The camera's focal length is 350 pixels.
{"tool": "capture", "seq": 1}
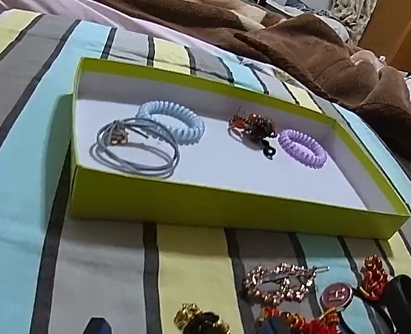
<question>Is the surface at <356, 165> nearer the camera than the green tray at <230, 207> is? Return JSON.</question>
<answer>{"answer": false}</answer>
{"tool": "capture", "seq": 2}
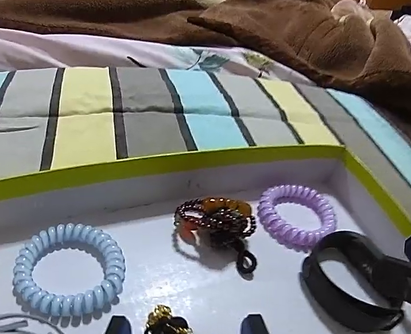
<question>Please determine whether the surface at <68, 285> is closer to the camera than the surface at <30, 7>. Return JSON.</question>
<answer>{"answer": true}</answer>
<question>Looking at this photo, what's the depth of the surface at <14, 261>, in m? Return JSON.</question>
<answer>{"answer_m": 0.154}</answer>
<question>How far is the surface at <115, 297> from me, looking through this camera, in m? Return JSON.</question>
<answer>{"answer_m": 0.151}</answer>
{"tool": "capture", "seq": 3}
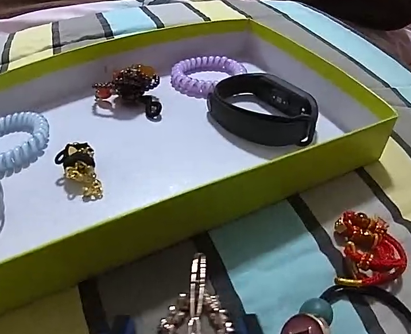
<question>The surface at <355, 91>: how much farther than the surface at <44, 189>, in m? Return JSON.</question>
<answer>{"answer_m": 0.039}</answer>
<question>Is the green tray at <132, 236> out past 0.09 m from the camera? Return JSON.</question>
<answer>{"answer": true}</answer>
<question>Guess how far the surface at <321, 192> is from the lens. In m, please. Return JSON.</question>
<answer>{"answer_m": 0.175}</answer>
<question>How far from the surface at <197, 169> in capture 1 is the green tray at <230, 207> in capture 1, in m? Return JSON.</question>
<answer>{"answer_m": 0.059}</answer>
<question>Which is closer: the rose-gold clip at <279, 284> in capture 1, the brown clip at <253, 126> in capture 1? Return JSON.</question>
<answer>{"answer": "rose-gold clip"}</answer>
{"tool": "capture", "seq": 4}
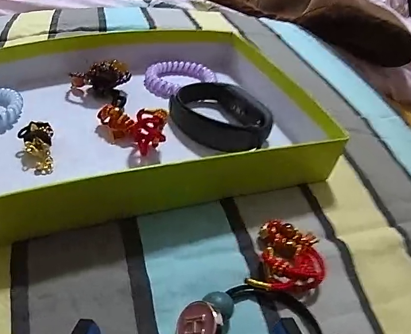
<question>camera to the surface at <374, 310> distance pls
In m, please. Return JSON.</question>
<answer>{"answer_m": 0.147}</answer>
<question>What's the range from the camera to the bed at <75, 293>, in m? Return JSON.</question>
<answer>{"answer_m": 0.127}</answer>
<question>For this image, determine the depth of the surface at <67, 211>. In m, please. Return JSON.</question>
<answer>{"answer_m": 0.138}</answer>
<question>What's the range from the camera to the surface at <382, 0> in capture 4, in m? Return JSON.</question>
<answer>{"answer_m": 0.892}</answer>
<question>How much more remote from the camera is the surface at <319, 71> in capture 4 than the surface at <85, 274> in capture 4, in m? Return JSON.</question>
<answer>{"answer_m": 0.215}</answer>
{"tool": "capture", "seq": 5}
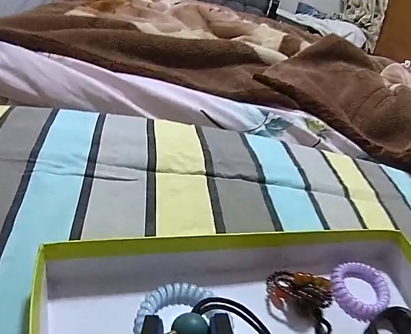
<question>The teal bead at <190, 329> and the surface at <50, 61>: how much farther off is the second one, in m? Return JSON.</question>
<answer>{"answer_m": 0.398}</answer>
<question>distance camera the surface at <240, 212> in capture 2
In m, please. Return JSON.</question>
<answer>{"answer_m": 0.186}</answer>
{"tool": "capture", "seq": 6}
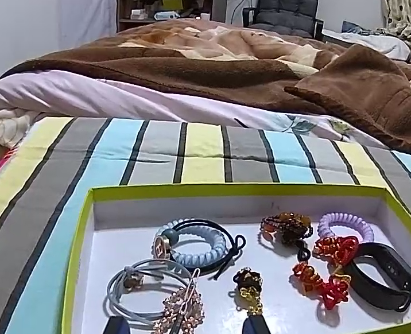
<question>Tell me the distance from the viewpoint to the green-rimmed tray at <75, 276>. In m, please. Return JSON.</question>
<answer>{"answer_m": 0.204}</answer>
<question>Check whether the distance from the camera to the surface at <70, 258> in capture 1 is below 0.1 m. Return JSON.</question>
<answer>{"answer": false}</answer>
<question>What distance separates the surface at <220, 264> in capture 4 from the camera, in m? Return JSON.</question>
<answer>{"answer_m": 0.151}</answer>
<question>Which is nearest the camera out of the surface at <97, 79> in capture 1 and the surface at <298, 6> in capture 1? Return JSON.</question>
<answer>{"answer": "surface at <97, 79> in capture 1"}</answer>
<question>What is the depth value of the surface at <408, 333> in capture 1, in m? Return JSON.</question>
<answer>{"answer_m": 0.190}</answer>
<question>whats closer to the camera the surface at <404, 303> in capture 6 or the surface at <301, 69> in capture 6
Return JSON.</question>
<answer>{"answer": "surface at <404, 303> in capture 6"}</answer>
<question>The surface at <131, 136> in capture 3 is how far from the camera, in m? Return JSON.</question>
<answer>{"answer_m": 0.197}</answer>
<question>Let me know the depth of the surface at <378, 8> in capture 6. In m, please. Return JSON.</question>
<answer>{"answer_m": 2.287}</answer>
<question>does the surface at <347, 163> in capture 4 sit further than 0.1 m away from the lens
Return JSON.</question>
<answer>{"answer": true}</answer>
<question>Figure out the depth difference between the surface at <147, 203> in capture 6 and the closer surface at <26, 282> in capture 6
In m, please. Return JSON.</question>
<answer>{"answer_m": 0.066}</answer>
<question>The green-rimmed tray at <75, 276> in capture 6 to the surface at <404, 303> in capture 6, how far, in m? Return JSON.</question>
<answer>{"answer_m": 0.236}</answer>
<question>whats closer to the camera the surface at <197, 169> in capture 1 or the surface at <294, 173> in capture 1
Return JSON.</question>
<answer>{"answer": "surface at <197, 169> in capture 1"}</answer>
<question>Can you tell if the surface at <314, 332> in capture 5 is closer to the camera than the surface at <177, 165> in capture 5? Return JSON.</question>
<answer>{"answer": true}</answer>
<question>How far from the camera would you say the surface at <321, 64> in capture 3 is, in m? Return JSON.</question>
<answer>{"answer_m": 0.222}</answer>
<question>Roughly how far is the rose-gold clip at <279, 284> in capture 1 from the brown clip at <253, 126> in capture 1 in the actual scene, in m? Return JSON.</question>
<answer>{"answer_m": 0.157}</answer>
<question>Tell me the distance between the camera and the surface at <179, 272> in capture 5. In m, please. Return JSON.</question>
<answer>{"answer_m": 0.209}</answer>
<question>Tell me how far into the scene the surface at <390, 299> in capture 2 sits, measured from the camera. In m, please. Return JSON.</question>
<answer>{"answer_m": 0.179}</answer>
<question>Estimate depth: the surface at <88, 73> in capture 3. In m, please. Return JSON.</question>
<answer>{"answer_m": 0.230}</answer>
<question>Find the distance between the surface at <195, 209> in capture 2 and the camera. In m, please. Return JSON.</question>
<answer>{"answer_m": 0.192}</answer>
